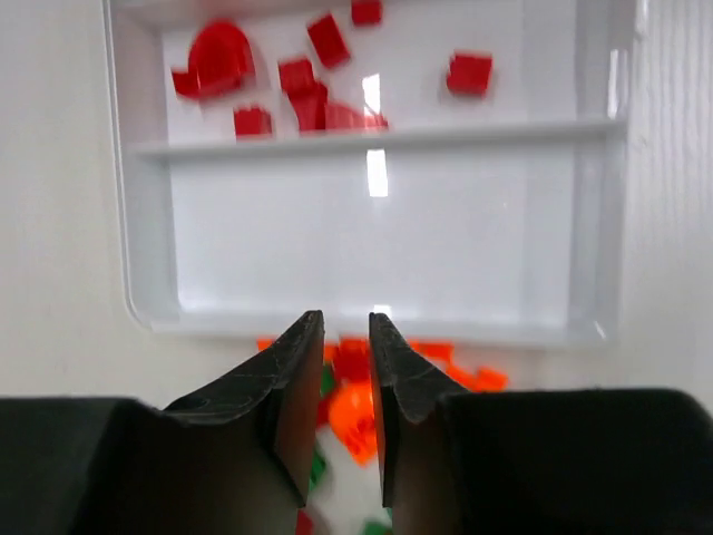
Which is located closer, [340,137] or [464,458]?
[464,458]

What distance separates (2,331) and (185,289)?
0.184 metres

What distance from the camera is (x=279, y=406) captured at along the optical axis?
7.9 cm

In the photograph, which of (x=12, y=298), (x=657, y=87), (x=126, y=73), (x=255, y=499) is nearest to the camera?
(x=255, y=499)

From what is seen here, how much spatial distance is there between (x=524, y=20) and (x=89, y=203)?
30.4cm

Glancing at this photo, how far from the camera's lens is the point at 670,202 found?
0.704 feet

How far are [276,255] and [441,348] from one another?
0.373 ft

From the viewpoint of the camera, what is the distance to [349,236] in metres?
0.257

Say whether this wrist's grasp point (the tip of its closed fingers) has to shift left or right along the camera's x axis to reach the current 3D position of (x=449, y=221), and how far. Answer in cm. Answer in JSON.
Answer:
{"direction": "right", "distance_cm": 5.5}

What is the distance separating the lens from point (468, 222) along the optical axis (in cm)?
23.9

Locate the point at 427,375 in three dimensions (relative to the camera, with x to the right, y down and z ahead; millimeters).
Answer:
(14, 21, 89)

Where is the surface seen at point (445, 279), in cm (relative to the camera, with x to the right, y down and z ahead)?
(4.8, 0.3, 24.5)

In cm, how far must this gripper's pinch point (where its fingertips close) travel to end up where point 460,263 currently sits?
11.3

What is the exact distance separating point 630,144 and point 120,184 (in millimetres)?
277

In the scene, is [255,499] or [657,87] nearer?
[255,499]

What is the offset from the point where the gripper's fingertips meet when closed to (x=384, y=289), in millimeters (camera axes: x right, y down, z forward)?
(21, -7, 105)

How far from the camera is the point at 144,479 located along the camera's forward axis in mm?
38

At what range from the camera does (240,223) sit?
0.275 meters

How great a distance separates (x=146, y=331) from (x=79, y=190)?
114 mm

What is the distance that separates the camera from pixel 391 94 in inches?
9.47

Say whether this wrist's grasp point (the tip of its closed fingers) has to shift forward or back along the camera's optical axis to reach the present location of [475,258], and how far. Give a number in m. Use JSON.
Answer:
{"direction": "forward", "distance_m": 0.090}

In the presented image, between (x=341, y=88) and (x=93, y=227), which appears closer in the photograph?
(x=341, y=88)

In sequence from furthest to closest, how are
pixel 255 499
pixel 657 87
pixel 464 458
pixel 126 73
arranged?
pixel 126 73 > pixel 657 87 > pixel 255 499 > pixel 464 458

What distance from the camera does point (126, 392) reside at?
0.320 metres

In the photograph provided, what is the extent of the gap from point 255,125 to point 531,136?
0.496 ft

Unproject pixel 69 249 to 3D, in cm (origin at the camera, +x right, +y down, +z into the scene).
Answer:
(-21.6, -1.8, 32.1)

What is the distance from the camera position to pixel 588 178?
0.723 ft
